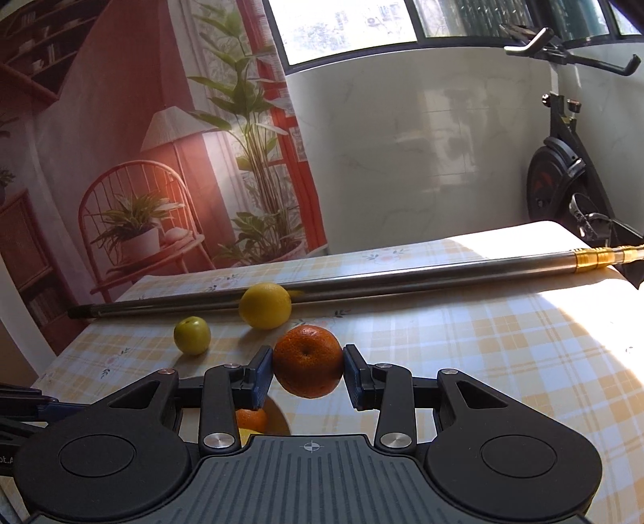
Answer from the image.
(1) What's the straight distance from the spot at pixel (406, 128) over to the spot at pixel (218, 460) in millimeters? A rough figure will do. Write numbers in words.
Solution: one thousand four hundred nineteen millimetres
(2) Which one is more distant from the lens: the spot at pixel (406, 128) or the spot at pixel (80, 379)?
Solution: the spot at pixel (406, 128)
(3) Tell me the distance from the viewpoint to the spot at pixel (354, 95). Give it in millimeters. A rough figure will do. Write numbers in words.
Solution: one thousand one hundred forty-seven millimetres
(4) How far away does the spot at pixel (218, 460) sit from the point where this was shot in millimeters? A rough figure will do. Write numbers in words.
Solution: fifty-one millimetres
